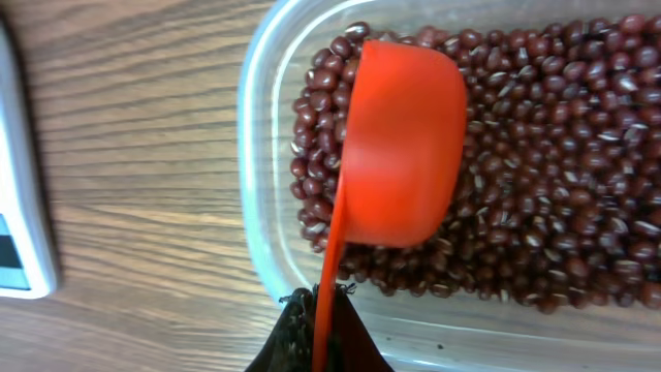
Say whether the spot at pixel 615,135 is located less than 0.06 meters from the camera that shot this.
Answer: no
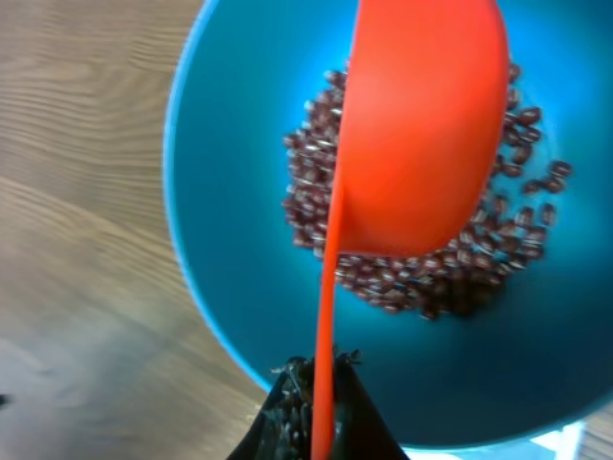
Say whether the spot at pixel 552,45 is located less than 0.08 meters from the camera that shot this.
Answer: no
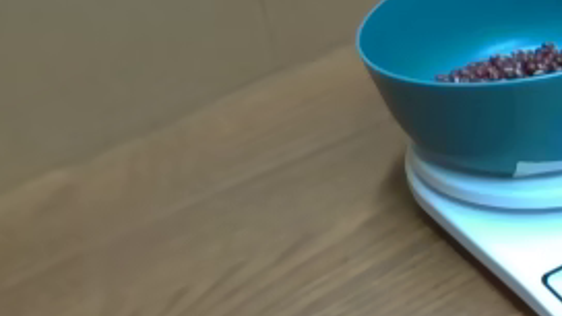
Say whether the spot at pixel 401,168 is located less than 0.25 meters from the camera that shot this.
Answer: no
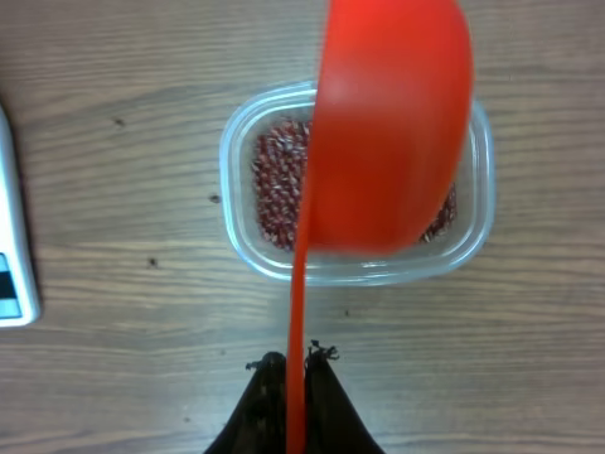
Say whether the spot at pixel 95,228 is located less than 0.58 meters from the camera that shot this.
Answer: yes
